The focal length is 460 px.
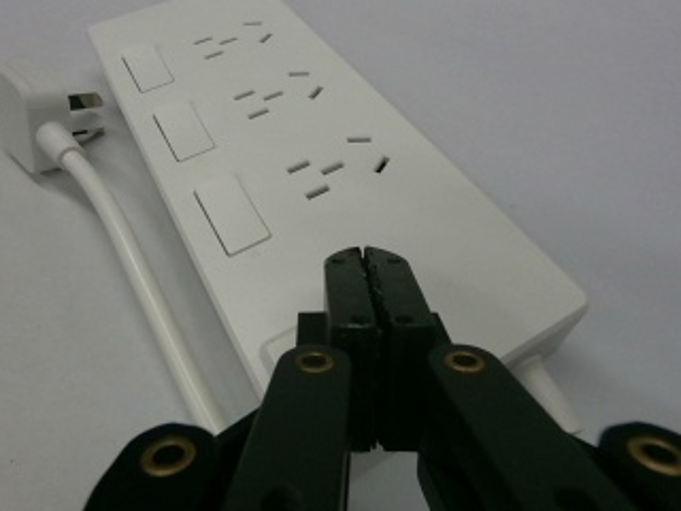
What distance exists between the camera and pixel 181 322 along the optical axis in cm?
14.4

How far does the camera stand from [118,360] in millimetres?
138

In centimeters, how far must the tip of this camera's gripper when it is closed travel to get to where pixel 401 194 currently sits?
3.9

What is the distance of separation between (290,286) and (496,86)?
5.69 inches

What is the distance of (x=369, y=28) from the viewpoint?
236 millimetres

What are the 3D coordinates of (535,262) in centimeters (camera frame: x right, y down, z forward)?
(5.2, 0.2, 12.6)

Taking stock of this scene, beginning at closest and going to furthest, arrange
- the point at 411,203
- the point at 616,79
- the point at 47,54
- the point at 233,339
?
the point at 233,339
the point at 411,203
the point at 616,79
the point at 47,54

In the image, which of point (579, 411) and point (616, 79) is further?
point (616, 79)

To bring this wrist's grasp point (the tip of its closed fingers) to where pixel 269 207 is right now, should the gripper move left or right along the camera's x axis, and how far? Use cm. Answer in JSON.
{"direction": "left", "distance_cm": 2.6}

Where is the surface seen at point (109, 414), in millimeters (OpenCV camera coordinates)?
(-66, 45, 129)

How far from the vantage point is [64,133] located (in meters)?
0.163

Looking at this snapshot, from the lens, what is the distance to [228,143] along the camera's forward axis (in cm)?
15.4

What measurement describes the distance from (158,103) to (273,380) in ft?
0.456

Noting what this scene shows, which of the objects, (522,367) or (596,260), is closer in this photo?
(522,367)

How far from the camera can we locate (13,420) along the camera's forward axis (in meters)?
0.128

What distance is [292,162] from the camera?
148 millimetres

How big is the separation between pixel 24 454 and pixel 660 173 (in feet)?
0.751

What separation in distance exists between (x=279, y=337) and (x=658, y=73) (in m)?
0.209

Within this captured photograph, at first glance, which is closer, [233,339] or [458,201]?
[233,339]

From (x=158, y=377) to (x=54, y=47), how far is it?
0.200 m

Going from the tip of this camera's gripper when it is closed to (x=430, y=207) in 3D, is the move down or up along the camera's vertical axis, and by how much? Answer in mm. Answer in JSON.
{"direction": "up", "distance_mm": 21}

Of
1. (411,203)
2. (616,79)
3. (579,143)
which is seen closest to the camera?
(411,203)

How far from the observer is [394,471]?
10.1 cm

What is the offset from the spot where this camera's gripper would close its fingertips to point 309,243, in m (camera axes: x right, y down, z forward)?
(-0.013, -0.010, 0.018)

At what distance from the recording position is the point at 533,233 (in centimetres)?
16.2

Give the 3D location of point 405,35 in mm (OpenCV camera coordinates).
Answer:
(32, -110, 232)

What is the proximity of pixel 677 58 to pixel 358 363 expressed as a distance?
0.232 metres
